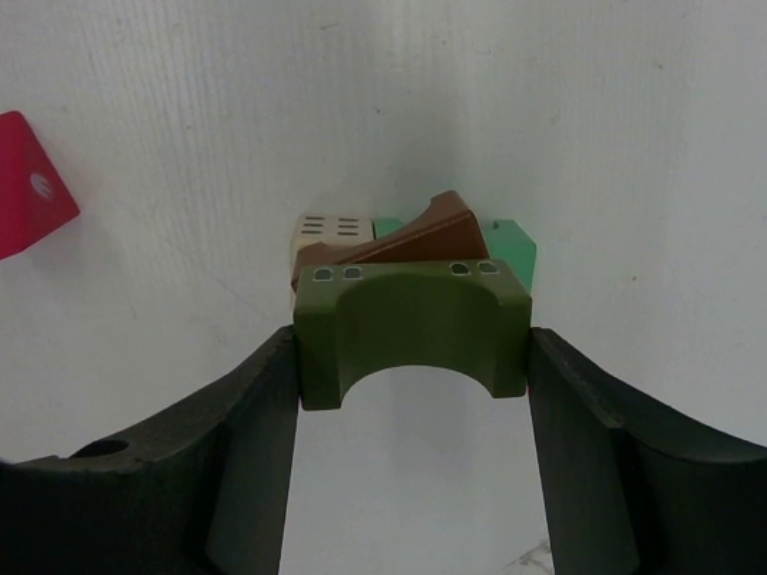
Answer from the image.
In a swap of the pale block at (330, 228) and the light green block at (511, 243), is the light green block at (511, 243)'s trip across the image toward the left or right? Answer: left
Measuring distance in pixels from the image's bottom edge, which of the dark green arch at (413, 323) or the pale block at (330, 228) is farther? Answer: the pale block
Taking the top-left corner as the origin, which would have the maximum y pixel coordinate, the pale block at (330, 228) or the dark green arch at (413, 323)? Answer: the dark green arch
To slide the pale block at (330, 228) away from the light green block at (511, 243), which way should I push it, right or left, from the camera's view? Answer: left
